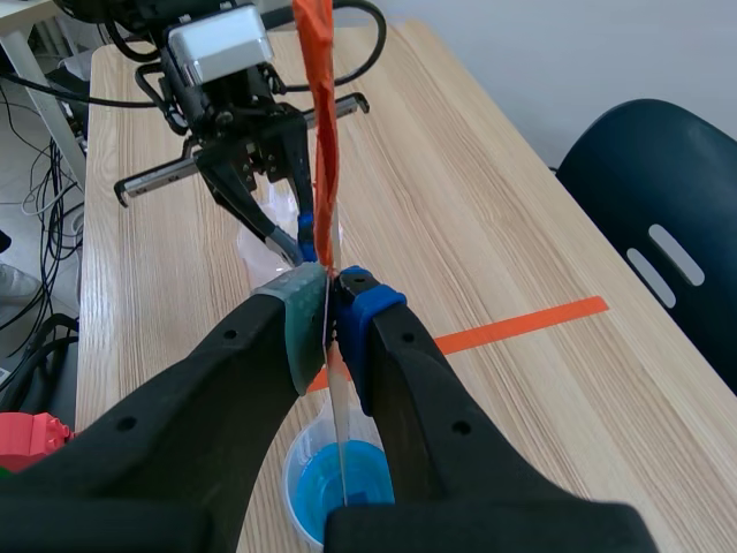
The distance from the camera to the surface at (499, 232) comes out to 55.1 centimeters.
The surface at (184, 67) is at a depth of 19.1 centimeters.
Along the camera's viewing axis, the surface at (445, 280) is 50.1 centimeters out.
